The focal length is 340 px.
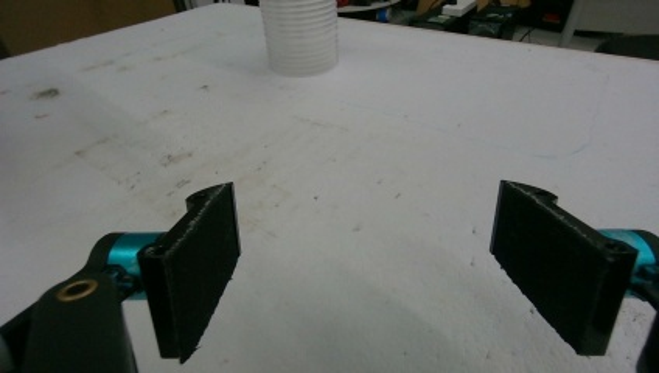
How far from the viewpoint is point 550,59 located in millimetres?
311

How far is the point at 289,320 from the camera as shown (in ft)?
0.43

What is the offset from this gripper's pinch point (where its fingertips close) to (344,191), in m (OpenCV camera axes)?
(0.000, -0.003, 0.075)

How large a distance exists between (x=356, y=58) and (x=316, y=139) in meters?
0.16

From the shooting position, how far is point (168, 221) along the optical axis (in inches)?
7.00

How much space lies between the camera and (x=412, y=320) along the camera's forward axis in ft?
0.42

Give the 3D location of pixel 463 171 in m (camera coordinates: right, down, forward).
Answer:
(0.078, -0.008, 0.195)

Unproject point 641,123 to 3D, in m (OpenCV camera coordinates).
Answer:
(0.206, -0.041, 0.222)

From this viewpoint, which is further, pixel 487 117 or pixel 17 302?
pixel 487 117

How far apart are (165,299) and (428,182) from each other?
0.503 ft

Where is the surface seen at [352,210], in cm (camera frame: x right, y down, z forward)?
(1.2, 1.3, 17.6)

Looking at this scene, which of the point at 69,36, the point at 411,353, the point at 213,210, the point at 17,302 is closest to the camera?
the point at 213,210

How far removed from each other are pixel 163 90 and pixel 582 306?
338mm

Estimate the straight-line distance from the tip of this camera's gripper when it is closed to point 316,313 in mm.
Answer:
50

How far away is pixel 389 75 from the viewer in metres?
0.31

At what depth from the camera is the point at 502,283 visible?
0.452 ft

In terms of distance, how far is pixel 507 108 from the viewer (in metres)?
0.25

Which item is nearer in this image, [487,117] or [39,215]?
[39,215]

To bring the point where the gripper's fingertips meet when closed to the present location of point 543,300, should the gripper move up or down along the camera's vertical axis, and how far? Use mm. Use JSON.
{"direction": "down", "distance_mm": 20}

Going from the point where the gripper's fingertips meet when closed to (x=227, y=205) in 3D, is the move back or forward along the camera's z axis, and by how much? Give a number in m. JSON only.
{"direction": "back", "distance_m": 0.018}

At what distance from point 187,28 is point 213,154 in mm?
347

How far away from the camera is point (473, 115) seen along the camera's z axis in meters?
0.24

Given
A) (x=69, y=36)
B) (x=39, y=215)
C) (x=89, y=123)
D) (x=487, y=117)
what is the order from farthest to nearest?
(x=69, y=36) → (x=89, y=123) → (x=487, y=117) → (x=39, y=215)

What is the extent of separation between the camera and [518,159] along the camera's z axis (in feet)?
0.66

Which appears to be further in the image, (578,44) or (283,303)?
(578,44)

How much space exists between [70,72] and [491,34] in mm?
1532

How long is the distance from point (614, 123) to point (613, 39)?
0.98 meters
